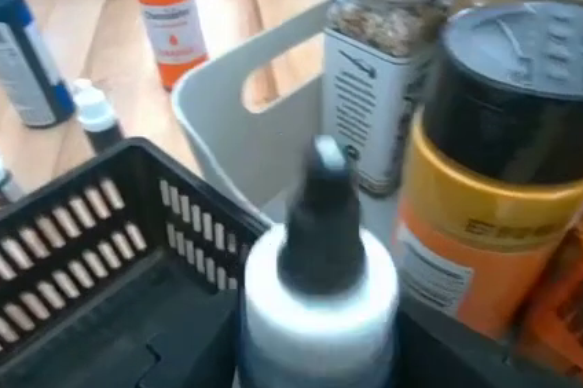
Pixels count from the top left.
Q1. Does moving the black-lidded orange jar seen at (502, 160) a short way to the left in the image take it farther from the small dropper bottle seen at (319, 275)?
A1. No

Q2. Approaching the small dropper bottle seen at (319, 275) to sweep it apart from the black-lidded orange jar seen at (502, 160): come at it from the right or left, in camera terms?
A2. Right

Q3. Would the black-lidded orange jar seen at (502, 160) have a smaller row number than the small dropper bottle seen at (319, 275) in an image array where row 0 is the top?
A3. Yes

